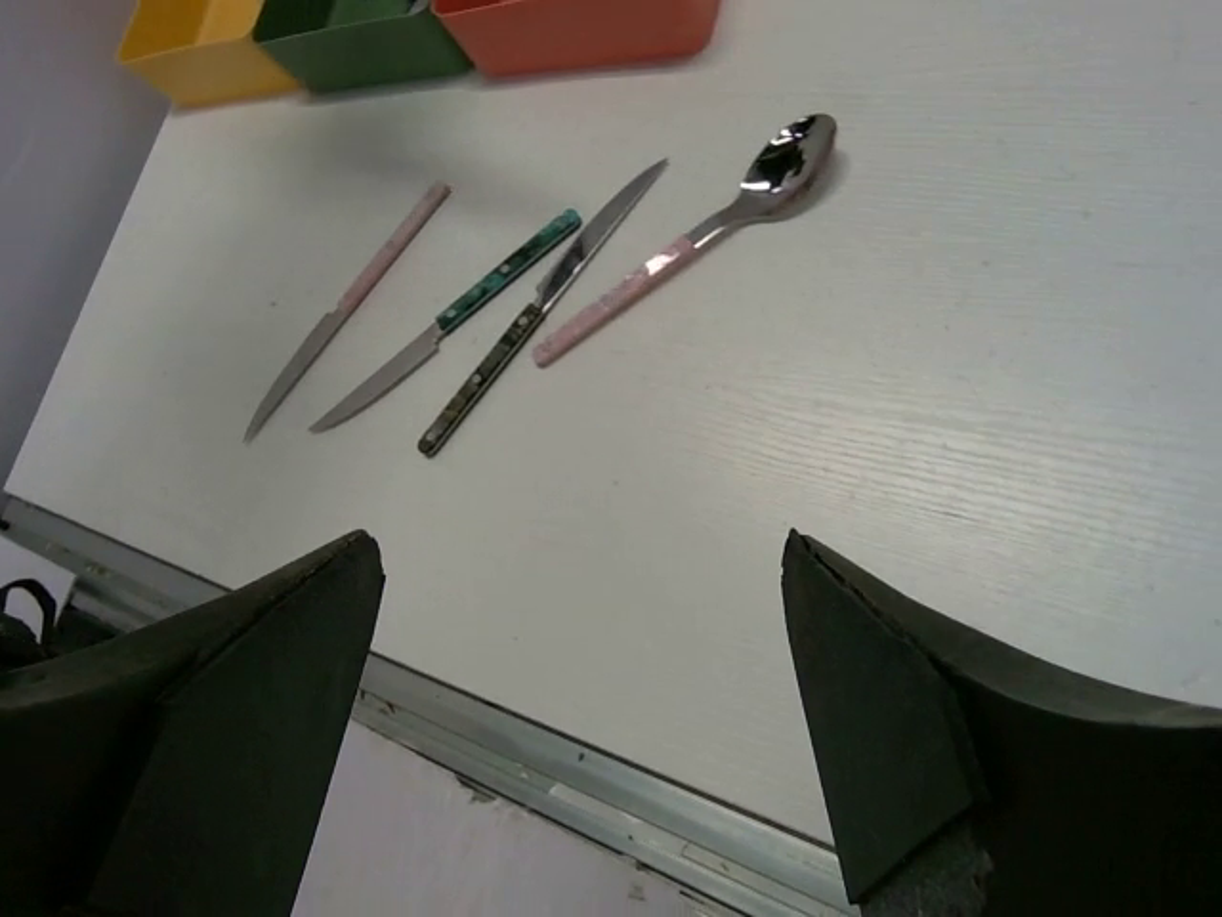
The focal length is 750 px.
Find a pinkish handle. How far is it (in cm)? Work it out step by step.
Pixel: (680, 253)
Opposite edges: (535, 361), (692, 243)
Size in the image = √((692 - 535)² + (361 - 243)²) = 196 px
Physical size ≈ 11.5 cm
Depth = focal length × physical size / size in the image = 750 × 11.5 / 196 = 44.0 cm
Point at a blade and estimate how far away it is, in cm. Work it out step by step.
Pixel: (422, 348)
Opposite edges: (324, 430), (441, 332)
Size in the image = √((441 - 324)² + (430 - 332)²) = 153 px
Physical size ≈ 10.8 cm
Depth = focal length × physical size / size in the image = 750 × 10.8 / 153 = 52.9 cm
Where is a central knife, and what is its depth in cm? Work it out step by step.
Pixel: (608, 218)
Opposite edges: (421, 452), (647, 168)
Size in the image = √((647 - 421)² + (452 - 168)²) = 363 px
Physical size ≈ 22.4 cm
Depth = focal length × physical size / size in the image = 750 × 22.4 / 363 = 46.3 cm
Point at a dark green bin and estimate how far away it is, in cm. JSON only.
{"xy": [337, 46], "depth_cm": 55.7}
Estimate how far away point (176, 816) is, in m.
0.081
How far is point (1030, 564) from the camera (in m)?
0.322
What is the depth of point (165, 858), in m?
0.079
